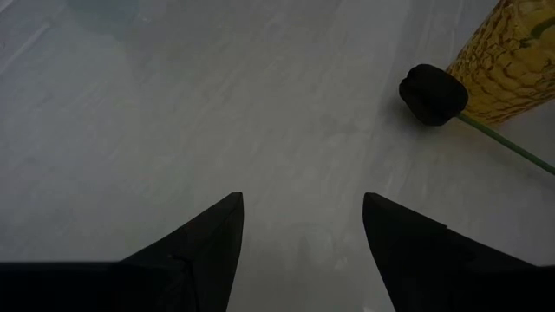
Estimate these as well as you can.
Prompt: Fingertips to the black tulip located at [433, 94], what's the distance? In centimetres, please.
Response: 13.5 centimetres in a straight line.

